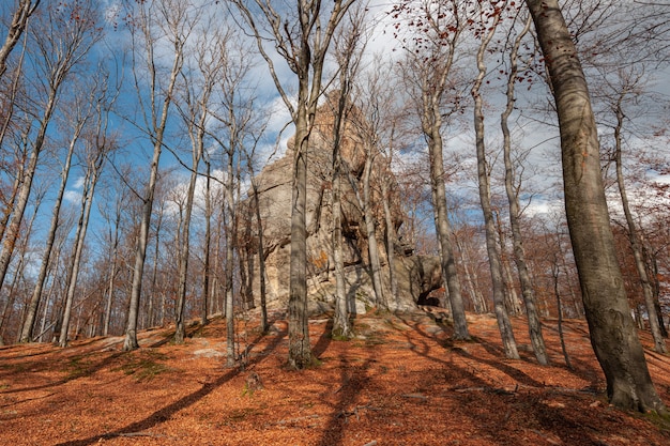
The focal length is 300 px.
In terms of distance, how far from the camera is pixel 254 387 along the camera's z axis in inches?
215

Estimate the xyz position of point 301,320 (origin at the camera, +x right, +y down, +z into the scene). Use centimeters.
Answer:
(-76, 221, 680)

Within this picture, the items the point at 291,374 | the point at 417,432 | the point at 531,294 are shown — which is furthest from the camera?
the point at 531,294

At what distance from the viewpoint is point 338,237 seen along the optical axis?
42.5ft

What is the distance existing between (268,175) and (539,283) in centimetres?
2956

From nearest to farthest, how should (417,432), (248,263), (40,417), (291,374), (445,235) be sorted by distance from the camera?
(417,432) < (40,417) < (291,374) < (445,235) < (248,263)

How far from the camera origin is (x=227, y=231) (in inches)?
408

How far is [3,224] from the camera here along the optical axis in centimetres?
1019

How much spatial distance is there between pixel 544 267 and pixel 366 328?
18.7 meters

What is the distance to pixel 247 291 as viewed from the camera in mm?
18812

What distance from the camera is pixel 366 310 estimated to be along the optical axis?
1627 centimetres

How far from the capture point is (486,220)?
8.99 m

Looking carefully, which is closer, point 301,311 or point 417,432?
point 417,432

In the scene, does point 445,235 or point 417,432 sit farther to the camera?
point 445,235

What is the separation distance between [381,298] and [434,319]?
2.84 meters

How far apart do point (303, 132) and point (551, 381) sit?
24.3 feet

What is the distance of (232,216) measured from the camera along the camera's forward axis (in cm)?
975

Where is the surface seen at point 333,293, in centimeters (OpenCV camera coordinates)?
(-9, 418, 1775)

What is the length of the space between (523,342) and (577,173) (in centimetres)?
934

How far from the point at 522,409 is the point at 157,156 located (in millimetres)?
12527

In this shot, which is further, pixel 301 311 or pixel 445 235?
pixel 445 235

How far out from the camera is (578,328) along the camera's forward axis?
47.8ft

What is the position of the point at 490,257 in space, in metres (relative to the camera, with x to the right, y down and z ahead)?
(4.62, 1.02, 8.91)
